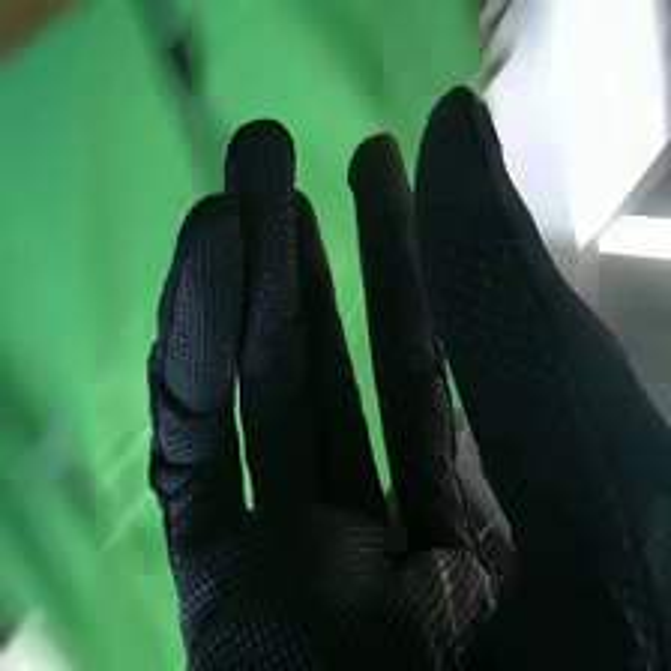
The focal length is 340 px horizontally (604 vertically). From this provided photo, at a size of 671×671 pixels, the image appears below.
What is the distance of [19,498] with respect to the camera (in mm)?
988

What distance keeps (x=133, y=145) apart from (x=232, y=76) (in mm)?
316

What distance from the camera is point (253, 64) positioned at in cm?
107.7

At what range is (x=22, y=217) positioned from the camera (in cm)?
92.7

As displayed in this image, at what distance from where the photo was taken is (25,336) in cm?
96.0

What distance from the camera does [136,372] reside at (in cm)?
105.3

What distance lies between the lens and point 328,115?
1.171 m

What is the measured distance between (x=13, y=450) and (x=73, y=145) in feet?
1.734

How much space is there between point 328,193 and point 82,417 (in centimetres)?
87.0

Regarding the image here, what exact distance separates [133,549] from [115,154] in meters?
0.707

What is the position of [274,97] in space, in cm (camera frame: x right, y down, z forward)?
(-21.2, -43.5, 110.6)

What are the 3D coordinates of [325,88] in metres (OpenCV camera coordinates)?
(-0.047, -0.473, 1.159)

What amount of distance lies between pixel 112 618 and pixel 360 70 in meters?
1.339

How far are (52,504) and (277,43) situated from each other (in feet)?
3.477

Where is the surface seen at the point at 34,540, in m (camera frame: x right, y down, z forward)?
(-0.912, 0.350, 1.007)

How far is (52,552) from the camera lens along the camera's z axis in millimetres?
1024

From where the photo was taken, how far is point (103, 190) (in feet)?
3.222

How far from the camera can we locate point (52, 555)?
102.5cm
